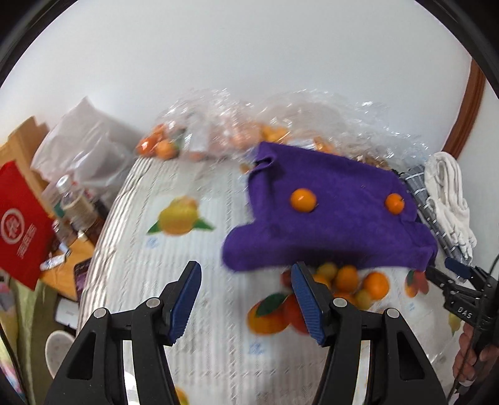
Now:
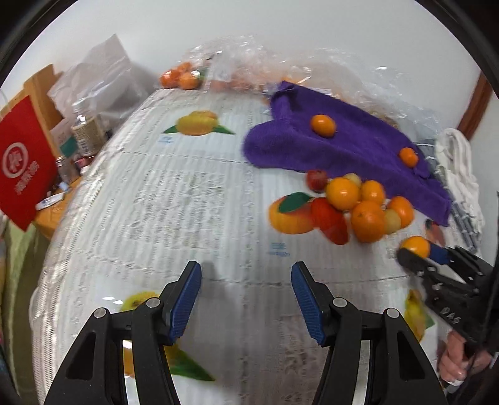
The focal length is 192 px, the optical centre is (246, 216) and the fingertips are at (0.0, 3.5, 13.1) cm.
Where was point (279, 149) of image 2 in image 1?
[255, 256]
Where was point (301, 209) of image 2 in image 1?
[275, 310]
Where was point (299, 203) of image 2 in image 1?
[274, 305]
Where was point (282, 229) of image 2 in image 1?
[259, 331]
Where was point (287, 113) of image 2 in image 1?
[263, 207]
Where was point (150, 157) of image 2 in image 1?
[141, 265]
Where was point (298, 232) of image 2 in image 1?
[273, 332]
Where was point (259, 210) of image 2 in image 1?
[239, 317]
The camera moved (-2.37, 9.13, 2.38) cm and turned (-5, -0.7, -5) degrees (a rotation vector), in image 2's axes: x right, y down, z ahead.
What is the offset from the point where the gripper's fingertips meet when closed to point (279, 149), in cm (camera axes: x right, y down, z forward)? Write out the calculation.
Match in image 1: (255, 256)
Lens distortion: small
Corrected for the turn = (255, 256) rotated by (5, 0.7, 5) degrees = (254, 240)
Disparity in y = 240 - 149 = 91 px
Pixels from centre = 240 - 216 = 24 px
Depth = (focal length * move down - pixels from centre * move ahead) / disparity = (192 * 9.13 - 24 * 2.38) / 91 = (1752.96 - 57.12) / 91 = 1695.84 / 91 = 18.6 cm
Right of the camera ≈ 3.4 cm
Down from the camera ≈ -6.8 cm
Offset = (right, down, depth) - fingertips = (3.4, -6.8, 18.6) - (0.0, 3.5, 13.1) = (3.4, -10.3, 5.5) cm
Between the fingers? no
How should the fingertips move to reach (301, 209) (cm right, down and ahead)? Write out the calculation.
Match in image 1: (275, 310)
Lens distortion: too large to triangulate
Depth by eye ≈ 16.9 cm
Right of the camera ≈ 5.0 cm
Down from the camera ≈ -0.7 cm
Offset = (right, down, depth) - fingertips = (5.0, -0.7, 16.9) - (0.0, 3.5, 13.1) = (5.0, -4.2, 3.8) cm
Between the fingers? no
